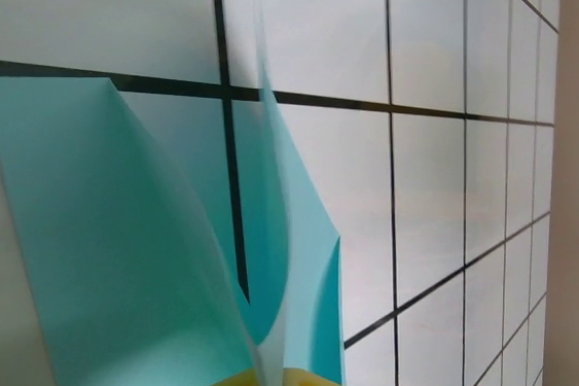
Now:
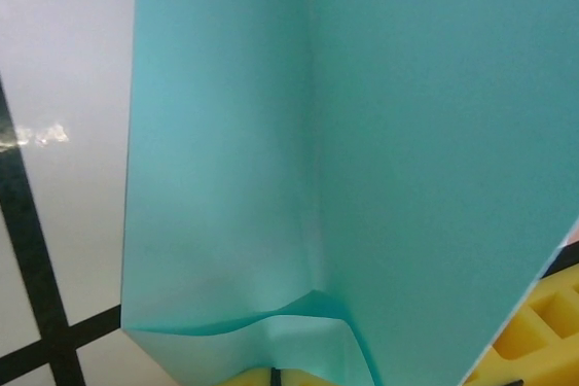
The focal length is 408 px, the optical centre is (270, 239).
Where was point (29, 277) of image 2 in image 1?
out of view
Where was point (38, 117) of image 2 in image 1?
out of view
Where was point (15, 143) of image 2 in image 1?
out of view
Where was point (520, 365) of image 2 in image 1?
out of view
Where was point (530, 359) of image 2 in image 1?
out of view
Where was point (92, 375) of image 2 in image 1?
out of view
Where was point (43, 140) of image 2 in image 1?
out of view
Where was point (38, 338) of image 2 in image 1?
out of view
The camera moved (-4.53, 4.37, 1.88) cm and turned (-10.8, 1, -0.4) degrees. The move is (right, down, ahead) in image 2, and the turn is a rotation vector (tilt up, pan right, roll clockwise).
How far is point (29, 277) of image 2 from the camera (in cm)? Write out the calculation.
Match in image 1: out of view, so can't triangulate
Depth by eye: about 5.4 cm
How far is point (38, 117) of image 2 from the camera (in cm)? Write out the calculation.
Match in image 1: out of view, so can't triangulate
Depth by eye: about 5.1 cm
